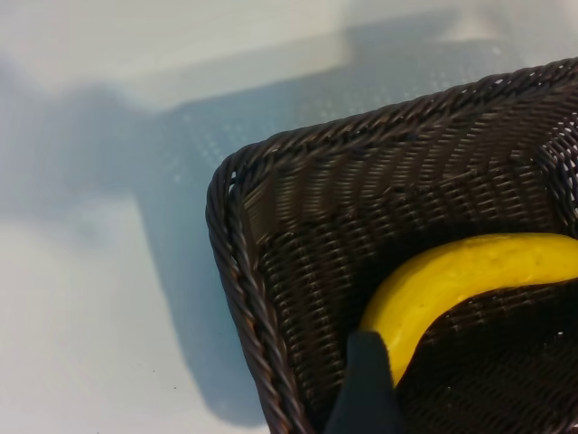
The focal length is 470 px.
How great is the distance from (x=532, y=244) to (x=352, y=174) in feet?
0.25

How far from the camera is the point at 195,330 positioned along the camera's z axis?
0.17m

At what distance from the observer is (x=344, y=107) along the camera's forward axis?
0.20 meters

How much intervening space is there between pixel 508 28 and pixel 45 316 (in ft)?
0.76

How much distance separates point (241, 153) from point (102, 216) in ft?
0.19

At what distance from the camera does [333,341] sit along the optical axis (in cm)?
17.9

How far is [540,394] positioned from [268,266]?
0.11 metres

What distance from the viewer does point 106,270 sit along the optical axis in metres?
0.17

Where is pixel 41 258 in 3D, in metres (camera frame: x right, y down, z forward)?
(-0.086, 0.018, 0.160)

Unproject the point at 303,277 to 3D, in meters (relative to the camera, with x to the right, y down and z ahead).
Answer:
(0.004, 0.028, 0.179)

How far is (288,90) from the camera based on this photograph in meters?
0.19

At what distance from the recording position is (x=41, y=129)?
0.537 feet

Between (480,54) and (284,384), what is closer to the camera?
(284,384)

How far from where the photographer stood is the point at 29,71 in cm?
16.4

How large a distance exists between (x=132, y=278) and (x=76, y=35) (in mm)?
90

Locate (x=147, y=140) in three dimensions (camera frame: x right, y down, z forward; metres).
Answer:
(-0.054, -0.024, 0.173)

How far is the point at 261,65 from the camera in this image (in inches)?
7.40

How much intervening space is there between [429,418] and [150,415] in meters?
0.10

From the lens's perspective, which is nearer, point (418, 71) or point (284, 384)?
point (284, 384)

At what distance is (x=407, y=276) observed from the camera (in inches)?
6.73
